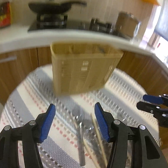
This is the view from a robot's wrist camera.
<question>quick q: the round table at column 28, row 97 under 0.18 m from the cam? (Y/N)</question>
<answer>N</answer>
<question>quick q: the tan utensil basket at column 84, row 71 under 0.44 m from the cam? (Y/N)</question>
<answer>Y</answer>
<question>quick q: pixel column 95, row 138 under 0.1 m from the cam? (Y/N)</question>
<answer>N</answer>
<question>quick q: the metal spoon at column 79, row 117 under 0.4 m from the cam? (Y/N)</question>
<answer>Y</answer>
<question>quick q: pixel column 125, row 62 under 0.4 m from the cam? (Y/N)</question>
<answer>N</answer>
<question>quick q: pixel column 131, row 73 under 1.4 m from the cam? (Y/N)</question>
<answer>Y</answer>
